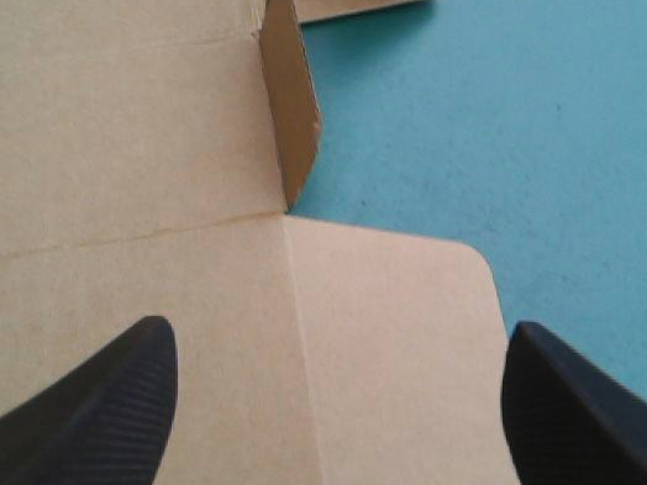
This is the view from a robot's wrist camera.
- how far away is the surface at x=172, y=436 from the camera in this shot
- About 29.3 cm.
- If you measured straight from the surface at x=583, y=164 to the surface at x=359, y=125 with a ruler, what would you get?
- Just about 11.9 cm.
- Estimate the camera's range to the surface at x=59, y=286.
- 30.2 cm from the camera.
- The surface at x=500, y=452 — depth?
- About 29.5 cm.
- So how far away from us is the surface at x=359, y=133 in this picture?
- 31.8 cm from the camera.
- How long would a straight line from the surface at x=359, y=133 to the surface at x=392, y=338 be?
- Best guess: 10.7 cm.
